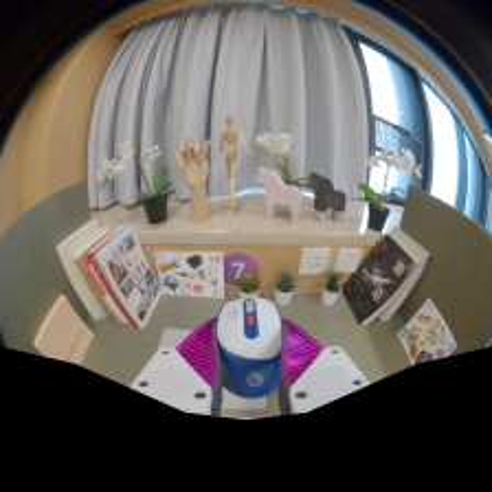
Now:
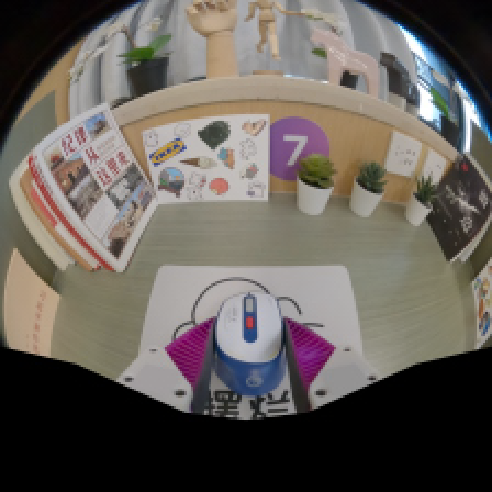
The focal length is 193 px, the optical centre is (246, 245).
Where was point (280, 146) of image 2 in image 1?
[229, 268]
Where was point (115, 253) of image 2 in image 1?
[140, 318]
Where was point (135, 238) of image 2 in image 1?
[150, 311]
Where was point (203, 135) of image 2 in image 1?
[188, 261]
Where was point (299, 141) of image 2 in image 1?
[240, 266]
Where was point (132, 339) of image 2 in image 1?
[149, 360]
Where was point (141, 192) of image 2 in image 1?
[153, 286]
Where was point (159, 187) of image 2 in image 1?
[163, 284]
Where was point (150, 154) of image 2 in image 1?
[159, 265]
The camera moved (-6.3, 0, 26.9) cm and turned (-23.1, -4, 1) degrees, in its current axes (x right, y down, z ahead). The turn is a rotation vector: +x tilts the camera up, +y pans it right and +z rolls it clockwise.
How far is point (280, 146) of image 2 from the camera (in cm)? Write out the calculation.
In image 1: (229, 268)
Lens distortion: too large to triangulate
Depth ≈ 27.1 cm
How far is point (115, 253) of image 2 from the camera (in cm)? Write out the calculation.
In image 1: (140, 318)
Lens distortion: too large to triangulate
Depth ≈ 23.4 cm
